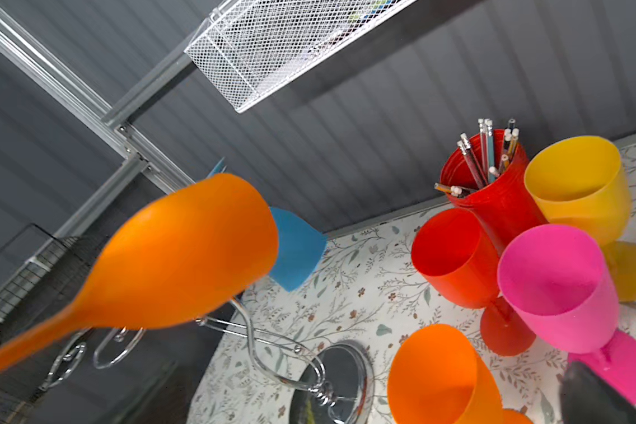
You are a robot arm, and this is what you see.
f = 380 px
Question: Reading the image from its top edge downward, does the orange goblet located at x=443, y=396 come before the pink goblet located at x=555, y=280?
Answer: No

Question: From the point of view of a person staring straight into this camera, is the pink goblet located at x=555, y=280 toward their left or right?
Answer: Left

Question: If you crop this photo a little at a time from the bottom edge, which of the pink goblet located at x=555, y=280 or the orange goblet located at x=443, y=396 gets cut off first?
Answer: The orange goblet

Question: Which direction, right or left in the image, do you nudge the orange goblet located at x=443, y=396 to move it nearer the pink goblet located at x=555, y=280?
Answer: Right

